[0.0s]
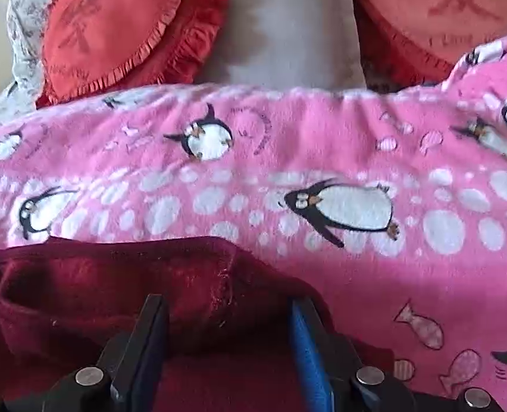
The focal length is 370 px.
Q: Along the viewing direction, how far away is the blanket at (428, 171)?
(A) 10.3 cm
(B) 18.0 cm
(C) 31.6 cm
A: B
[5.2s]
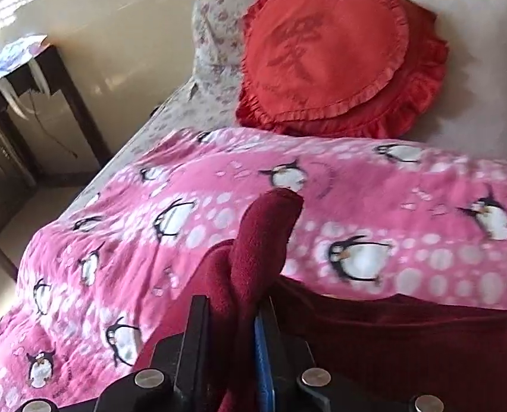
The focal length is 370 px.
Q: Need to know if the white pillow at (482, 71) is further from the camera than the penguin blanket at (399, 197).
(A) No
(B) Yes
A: B
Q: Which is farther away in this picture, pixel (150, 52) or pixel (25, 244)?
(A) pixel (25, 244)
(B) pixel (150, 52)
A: A
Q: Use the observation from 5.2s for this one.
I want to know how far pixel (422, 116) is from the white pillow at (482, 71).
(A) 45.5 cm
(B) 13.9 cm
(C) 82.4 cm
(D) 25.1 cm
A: B
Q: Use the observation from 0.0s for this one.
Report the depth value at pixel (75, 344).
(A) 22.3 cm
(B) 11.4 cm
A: B
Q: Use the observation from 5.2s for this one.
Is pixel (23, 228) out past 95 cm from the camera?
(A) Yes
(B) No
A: A
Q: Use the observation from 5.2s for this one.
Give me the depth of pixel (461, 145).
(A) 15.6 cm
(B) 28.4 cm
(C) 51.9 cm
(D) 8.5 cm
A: C
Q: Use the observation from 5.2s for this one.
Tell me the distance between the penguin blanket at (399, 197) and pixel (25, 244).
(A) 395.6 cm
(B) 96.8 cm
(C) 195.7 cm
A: C
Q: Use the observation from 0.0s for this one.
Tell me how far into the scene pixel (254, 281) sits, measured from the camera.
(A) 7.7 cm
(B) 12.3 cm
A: B
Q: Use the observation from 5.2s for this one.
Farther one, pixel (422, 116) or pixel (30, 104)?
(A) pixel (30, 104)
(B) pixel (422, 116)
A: A
